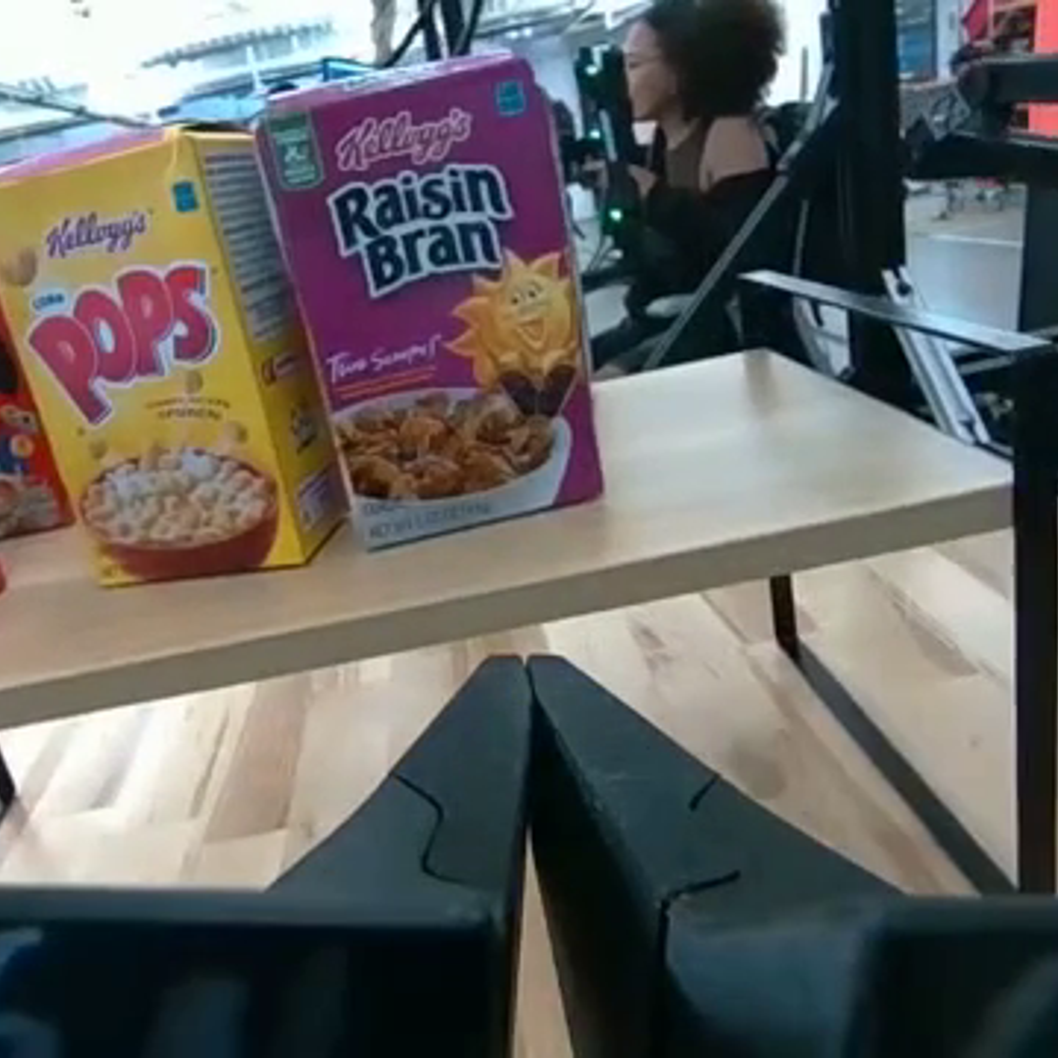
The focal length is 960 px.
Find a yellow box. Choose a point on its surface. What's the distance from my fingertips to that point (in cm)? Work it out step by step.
Where the fingertips would meet: pixel (535, 705), depth: about 11.0 cm
Yellow box: pixel (124, 221), depth: about 25.6 cm
Forward = object depth - fingertip depth = 25.6 - 11.0 = 14.6 cm
Right of the fingertips: about -9.7 cm
Down from the fingertips: about -10.5 cm
Straight-line distance = sqrt(forward^2 + right^2 + down^2) = sqrt(14.6^2 + (-9.7)^2 + (-10.5)^2) = 20.4 cm
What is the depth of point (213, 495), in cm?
28.0
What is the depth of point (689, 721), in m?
0.43
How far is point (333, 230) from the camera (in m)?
0.25
